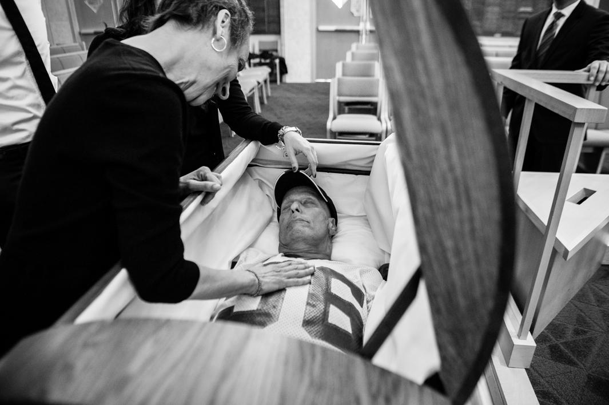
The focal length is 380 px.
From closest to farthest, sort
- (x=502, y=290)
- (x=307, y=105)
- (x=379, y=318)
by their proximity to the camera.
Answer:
(x=502, y=290)
(x=379, y=318)
(x=307, y=105)

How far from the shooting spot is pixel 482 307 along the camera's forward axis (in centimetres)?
25

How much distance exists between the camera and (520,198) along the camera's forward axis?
5.58ft

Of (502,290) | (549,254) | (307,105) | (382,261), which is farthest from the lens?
(307,105)

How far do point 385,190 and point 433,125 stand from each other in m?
1.66

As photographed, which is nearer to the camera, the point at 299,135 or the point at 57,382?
the point at 57,382

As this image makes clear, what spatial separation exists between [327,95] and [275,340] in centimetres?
857

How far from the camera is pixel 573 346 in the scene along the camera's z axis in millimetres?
1789

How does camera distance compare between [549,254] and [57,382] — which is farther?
[549,254]

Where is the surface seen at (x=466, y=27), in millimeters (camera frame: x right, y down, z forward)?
(103, -112, 239)

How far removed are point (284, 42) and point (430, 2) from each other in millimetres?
10966

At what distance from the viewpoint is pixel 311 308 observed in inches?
46.9

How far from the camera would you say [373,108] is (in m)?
6.07

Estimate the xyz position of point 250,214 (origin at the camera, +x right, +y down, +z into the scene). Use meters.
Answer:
(-0.29, 0.06, 2.04)

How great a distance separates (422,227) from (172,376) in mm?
217

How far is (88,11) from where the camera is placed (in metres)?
7.98

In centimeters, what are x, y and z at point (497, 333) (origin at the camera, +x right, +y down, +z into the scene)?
(13, 9, 25)

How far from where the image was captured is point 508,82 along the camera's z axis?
5.21ft

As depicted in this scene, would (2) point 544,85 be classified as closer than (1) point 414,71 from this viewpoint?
No

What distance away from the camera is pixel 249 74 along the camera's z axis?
684 centimetres

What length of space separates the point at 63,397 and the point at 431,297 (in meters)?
0.28

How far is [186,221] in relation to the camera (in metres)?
1.24

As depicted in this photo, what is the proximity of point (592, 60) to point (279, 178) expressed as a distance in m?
1.90
